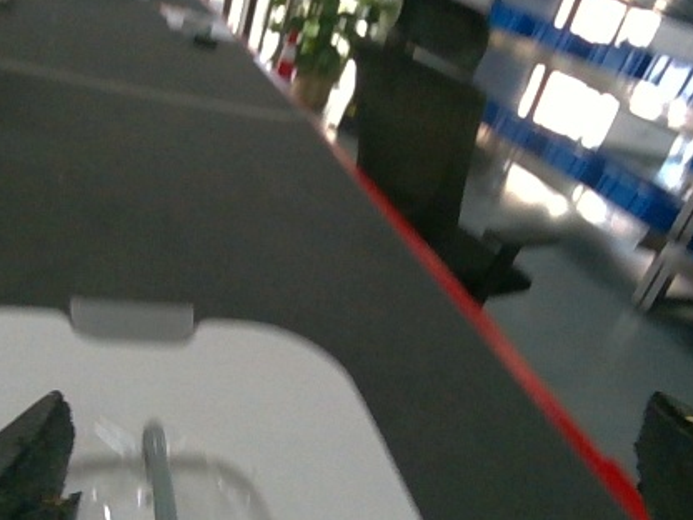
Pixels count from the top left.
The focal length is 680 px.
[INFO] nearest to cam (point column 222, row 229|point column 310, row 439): Point column 310, row 439.
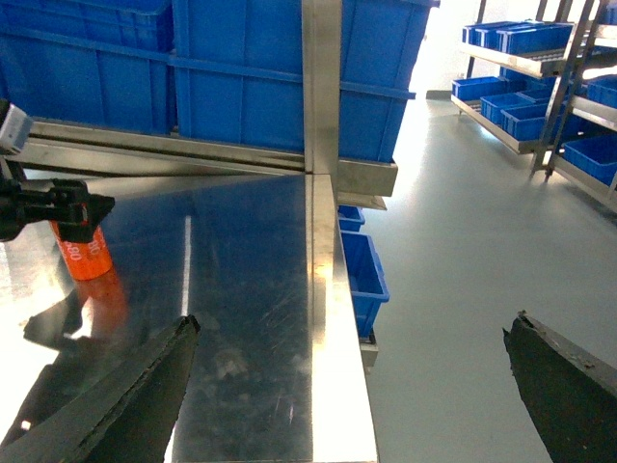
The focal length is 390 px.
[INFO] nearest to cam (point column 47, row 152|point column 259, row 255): Point column 259, row 255.
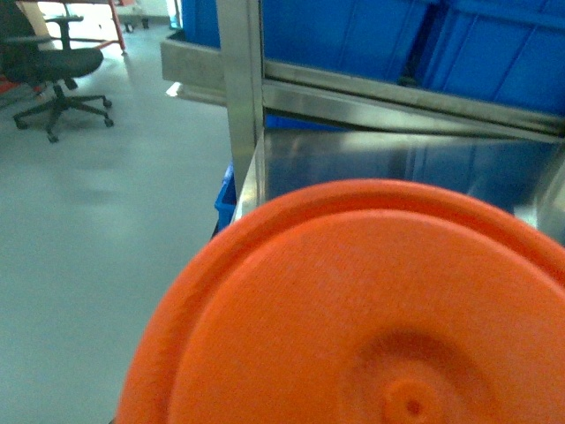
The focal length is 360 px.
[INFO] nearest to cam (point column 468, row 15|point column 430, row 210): Point column 430, row 210.
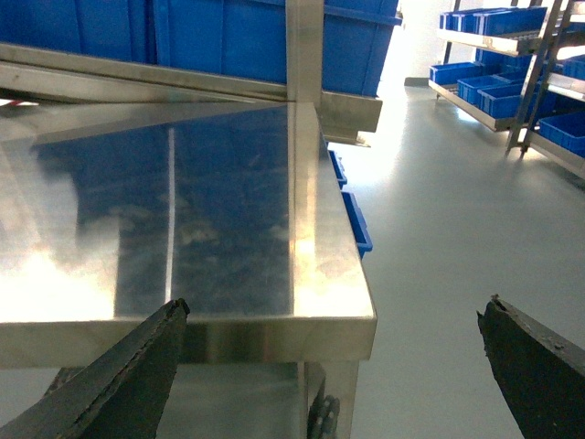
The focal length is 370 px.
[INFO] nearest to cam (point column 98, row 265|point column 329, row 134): Point column 98, row 265.
